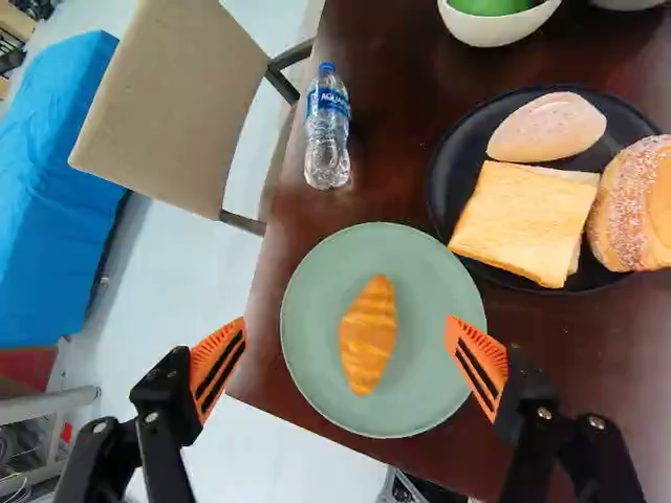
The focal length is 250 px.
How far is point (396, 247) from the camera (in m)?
0.325
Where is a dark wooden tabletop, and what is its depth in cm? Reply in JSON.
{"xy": [394, 158], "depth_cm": 36.5}
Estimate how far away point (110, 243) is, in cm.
170.0
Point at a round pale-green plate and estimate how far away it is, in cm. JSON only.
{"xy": [430, 288], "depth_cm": 30.4}
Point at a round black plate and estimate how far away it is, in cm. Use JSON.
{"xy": [452, 188], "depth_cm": 32.4}
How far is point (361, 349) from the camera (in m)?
0.285
